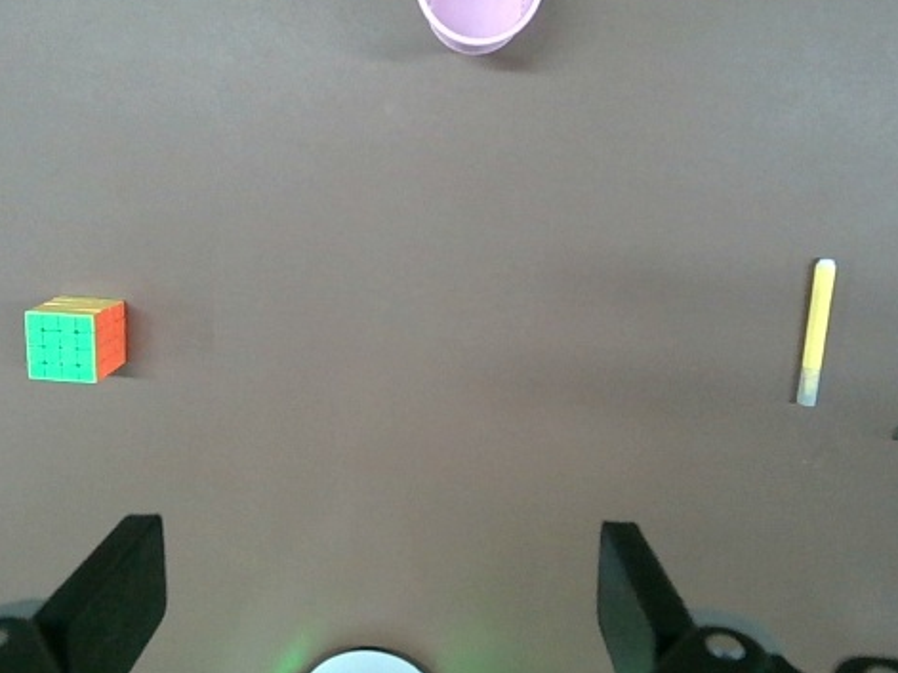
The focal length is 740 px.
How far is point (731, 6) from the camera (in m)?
0.597
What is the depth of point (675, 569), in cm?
70.1
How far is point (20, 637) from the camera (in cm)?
10.6
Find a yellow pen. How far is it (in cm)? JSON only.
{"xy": [824, 271], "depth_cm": 63.0}
